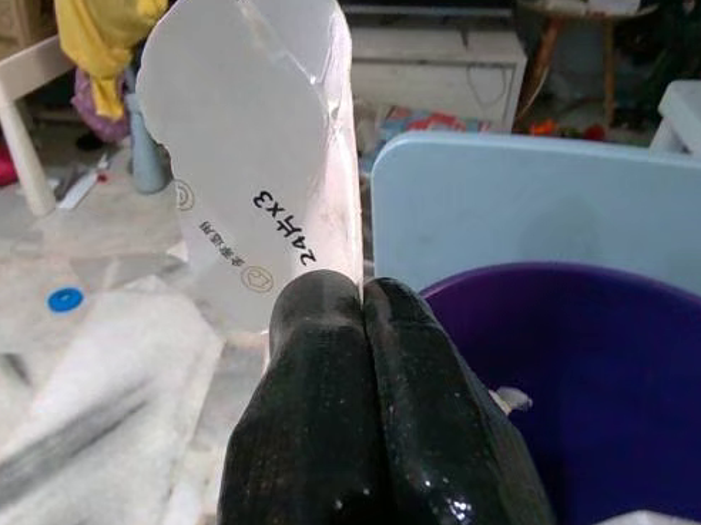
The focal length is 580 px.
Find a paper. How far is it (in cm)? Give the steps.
Location: (244, 76)
Edge pixels: (172, 157), (350, 101)
Span in pixels = sqrt((350 - 172)^2 + (157 - 101)^2) = 187 px
Real span ≈ 4.6 cm
Depth = focal length * real span / span in pixels = 580 * 4.6 / 187 = 14.3 cm
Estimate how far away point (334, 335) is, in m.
0.07
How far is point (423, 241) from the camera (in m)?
0.49
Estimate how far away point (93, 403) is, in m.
1.04
